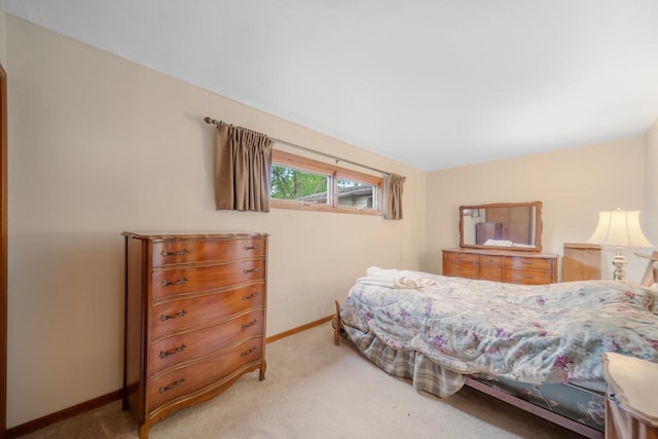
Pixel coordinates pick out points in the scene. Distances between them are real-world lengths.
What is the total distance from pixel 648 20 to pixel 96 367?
12.9ft

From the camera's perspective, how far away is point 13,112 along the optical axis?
4.58ft

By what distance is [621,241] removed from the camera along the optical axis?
205 cm

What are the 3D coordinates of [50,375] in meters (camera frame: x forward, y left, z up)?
(1.49, 1.71, -0.96)

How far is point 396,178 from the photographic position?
4035 mm

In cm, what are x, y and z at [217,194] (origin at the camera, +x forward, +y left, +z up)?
(217, 100, 22)

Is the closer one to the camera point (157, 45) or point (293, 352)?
point (157, 45)

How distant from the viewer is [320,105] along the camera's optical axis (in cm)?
237

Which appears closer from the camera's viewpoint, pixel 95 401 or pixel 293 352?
pixel 95 401

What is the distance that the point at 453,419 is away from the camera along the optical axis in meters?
1.56

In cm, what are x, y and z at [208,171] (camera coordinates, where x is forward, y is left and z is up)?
(215, 107, 43)

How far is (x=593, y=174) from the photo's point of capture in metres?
3.29

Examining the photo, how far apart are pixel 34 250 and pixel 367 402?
2.32 m

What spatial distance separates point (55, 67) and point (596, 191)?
221 inches

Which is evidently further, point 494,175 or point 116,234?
point 494,175

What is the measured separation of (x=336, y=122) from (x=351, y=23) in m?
1.35

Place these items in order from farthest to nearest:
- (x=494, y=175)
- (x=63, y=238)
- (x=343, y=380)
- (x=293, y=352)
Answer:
(x=494, y=175), (x=293, y=352), (x=343, y=380), (x=63, y=238)

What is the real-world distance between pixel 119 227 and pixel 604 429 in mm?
3080

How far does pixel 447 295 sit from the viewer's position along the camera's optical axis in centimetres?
219

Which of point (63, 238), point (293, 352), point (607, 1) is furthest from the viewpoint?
point (293, 352)

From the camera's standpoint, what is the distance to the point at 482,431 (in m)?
1.47

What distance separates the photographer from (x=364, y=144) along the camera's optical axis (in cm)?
345

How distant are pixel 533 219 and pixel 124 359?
199 inches
